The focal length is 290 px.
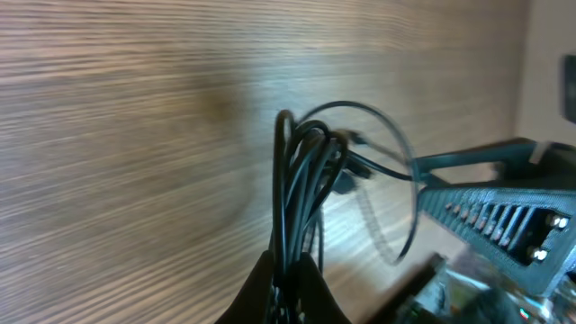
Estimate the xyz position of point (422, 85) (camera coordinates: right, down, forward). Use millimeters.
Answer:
(178, -104, 385)

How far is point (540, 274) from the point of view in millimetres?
156

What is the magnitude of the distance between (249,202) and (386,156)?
197mm

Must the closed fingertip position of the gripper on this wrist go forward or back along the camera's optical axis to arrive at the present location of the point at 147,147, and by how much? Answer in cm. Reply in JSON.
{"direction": "forward", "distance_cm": 8.9}

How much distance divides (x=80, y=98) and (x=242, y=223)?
0.141 metres

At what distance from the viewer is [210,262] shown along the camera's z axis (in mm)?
227

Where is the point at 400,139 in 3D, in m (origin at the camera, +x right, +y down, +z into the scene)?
(0.144, -0.030, 0.374)

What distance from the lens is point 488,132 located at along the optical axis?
0.576 m

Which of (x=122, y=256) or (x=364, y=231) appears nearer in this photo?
(x=122, y=256)

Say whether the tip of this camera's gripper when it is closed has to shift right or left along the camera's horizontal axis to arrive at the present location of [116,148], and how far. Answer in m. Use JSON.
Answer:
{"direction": "left", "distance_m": 0.102}

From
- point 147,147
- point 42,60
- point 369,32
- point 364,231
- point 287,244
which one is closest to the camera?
point 287,244

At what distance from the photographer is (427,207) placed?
0.584ft

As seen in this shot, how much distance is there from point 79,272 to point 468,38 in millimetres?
555

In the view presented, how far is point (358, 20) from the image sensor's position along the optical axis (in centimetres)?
28.7

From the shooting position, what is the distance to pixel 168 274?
208 mm

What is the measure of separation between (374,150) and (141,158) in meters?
0.250

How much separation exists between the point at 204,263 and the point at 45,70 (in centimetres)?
15.8

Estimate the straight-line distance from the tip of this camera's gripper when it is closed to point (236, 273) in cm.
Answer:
16.6

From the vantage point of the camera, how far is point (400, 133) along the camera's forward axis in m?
0.372

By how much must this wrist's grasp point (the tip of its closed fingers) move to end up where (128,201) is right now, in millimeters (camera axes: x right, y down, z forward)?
(-100, -10, 87)

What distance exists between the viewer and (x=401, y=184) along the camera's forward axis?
15.49 inches

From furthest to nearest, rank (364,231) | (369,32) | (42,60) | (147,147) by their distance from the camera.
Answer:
1. (364,231)
2. (369,32)
3. (147,147)
4. (42,60)

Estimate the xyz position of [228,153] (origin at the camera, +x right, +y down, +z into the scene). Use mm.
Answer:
(-46, -7, 222)

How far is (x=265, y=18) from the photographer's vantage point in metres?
0.222

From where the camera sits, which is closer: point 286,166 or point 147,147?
point 286,166
